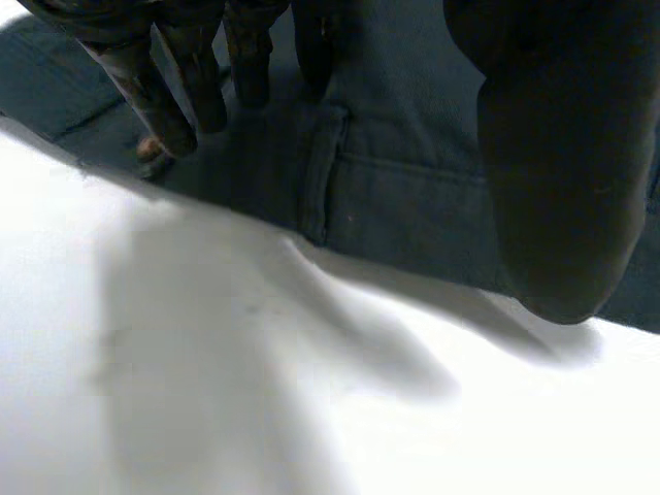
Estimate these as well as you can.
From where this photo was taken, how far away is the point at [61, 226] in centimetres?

17.0

